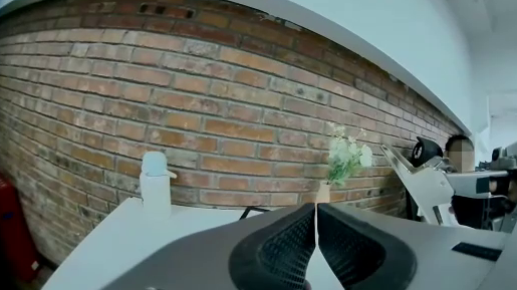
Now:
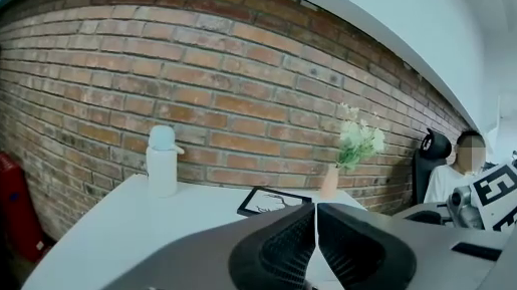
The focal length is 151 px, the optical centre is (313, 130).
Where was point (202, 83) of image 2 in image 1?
[191, 108]
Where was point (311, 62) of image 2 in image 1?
[297, 82]
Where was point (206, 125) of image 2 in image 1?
[197, 149]
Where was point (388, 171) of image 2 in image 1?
[380, 181]
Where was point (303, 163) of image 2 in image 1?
[294, 181]
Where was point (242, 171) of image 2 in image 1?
[234, 192]
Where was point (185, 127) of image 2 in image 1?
[176, 152]
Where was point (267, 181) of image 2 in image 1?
[259, 200]
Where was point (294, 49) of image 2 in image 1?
[280, 70]
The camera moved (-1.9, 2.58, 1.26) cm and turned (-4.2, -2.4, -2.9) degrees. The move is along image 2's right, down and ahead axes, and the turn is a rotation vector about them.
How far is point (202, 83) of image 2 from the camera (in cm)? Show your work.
Same point in image 1: (191, 108)
Lens distortion: too large to triangulate
Depth by eye: about 37.7 cm
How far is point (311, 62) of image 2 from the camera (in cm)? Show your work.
Same point in image 1: (297, 82)
Lens distortion: small
Corrected for the turn = (297, 82) rotated by (4.2, 2.4, 2.9) degrees = (306, 69)
Disparity in y = 69 - 62 = 7 px, too small to triangulate
Depth by eye: about 51.1 cm
